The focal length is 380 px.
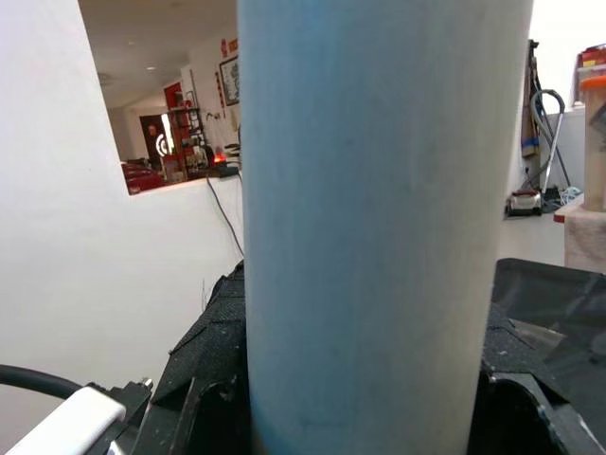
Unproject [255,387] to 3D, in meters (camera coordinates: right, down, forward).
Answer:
(-0.008, 0.026, 0.062)

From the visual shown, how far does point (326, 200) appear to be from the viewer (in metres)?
0.05

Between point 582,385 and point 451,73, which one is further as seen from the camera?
point 582,385

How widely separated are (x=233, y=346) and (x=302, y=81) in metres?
0.04

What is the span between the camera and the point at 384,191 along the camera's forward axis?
0.173 feet

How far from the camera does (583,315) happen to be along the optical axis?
1.672ft

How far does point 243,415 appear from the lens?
2.46 inches

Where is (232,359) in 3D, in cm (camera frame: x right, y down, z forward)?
(-1.2, 2.3, 6.3)

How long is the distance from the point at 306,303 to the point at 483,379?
0.109 feet

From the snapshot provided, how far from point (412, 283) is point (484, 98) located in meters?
0.03

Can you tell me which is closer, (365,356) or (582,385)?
(365,356)

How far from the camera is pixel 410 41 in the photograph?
0.05 metres

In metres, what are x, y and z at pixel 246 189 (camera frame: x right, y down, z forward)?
(-0.009, -0.005, 0.062)

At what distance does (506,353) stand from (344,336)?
33 millimetres

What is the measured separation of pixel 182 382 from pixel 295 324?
21 mm

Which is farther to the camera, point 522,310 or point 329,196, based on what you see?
point 522,310

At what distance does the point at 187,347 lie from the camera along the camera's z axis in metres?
0.07

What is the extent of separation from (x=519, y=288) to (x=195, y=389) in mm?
651

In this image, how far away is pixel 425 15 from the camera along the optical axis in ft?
0.16

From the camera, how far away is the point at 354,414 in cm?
5.5

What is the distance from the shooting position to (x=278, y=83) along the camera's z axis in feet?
0.18
